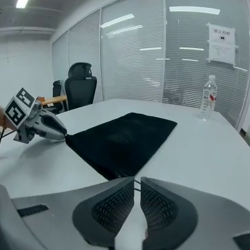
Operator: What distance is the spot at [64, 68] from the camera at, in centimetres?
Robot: 223.0 centimetres, roughly.
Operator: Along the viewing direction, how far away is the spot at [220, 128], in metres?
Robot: I'd say 0.322 metres.
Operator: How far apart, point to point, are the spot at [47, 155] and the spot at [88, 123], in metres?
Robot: I get 0.219 metres.
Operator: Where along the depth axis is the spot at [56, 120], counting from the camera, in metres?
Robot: About 0.309 metres.
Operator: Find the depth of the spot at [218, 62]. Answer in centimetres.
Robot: The spot at [218, 62] sits about 70.5 centimetres away.
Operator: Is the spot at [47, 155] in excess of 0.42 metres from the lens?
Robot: no
